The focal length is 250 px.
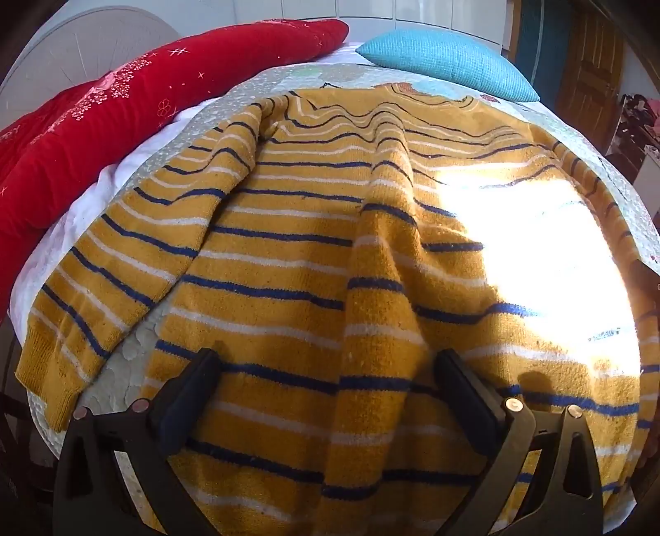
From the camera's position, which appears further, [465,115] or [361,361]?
[465,115]

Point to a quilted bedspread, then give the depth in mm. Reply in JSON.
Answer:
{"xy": [136, 351], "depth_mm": 105}

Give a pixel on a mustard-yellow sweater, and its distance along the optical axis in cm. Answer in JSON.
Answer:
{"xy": [297, 264], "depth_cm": 13.0}

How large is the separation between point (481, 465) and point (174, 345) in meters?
0.14

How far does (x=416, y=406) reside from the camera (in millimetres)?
83

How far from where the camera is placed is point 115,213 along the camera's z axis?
0.514ft

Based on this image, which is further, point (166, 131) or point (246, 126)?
point (166, 131)

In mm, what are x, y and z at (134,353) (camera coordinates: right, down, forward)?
(-105, 42, 104)

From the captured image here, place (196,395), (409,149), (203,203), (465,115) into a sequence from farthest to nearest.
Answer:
1. (465,115)
2. (409,149)
3. (203,203)
4. (196,395)

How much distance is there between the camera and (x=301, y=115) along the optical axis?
243mm

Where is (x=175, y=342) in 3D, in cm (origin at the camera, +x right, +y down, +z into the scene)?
(-6.9, 3.0, 9.9)

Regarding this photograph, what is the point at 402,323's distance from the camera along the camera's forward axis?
90mm

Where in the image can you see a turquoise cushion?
(446, 62)

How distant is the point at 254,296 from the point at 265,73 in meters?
0.56

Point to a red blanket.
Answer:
(103, 124)

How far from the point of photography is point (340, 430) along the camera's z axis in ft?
0.24

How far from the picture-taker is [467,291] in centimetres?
10.2

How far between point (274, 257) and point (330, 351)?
60 mm

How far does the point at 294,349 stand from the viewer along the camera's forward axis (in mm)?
100

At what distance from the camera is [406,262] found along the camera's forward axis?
0.344 ft
